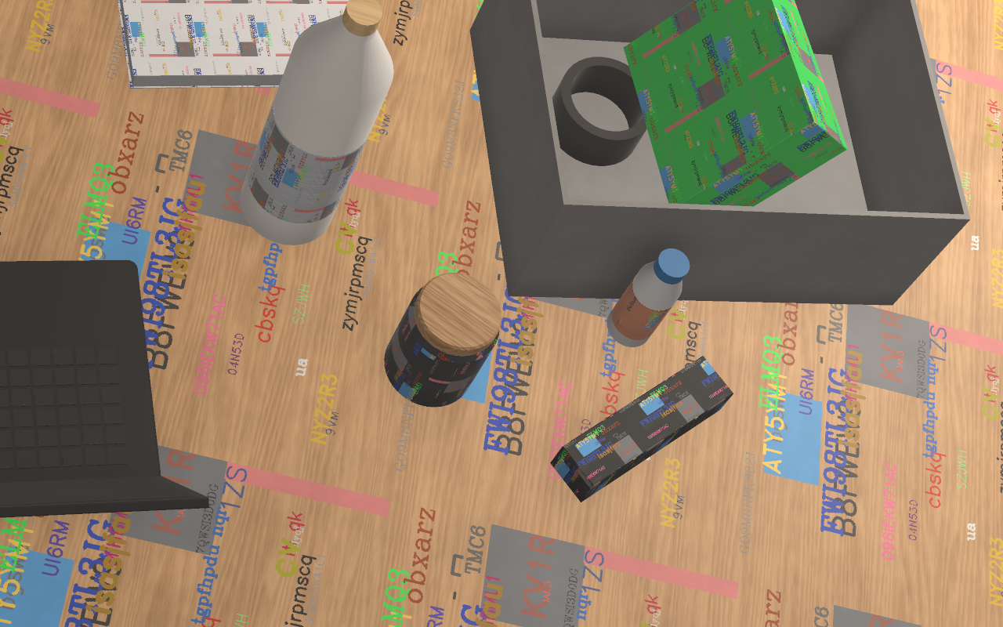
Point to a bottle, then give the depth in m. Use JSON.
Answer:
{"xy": [648, 299], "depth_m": 2.081}

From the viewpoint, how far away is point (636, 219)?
2041 mm

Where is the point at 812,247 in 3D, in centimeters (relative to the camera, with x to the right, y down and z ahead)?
(29.0, -6.2, 213.3)

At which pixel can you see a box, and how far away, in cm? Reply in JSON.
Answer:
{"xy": [641, 429], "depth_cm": 207.2}

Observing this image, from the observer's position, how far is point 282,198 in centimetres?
203.7

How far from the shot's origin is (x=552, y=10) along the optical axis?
2255 mm

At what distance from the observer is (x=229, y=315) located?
6.721 feet

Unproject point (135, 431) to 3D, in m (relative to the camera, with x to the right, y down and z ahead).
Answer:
(-0.312, 0.101, 1.956)

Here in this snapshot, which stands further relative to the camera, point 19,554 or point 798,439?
point 798,439

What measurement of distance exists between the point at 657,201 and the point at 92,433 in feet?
2.03

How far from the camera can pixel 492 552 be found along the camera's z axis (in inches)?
79.21

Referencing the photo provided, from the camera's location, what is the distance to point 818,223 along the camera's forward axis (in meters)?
2.09

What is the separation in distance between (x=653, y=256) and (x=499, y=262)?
150mm

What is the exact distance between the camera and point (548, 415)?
2094mm

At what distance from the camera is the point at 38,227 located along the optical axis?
6.678ft

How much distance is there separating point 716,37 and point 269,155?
454 millimetres

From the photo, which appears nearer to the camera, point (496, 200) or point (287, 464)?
point (287, 464)

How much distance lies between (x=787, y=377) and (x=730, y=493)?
14.5 cm

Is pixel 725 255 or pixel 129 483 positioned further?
pixel 725 255
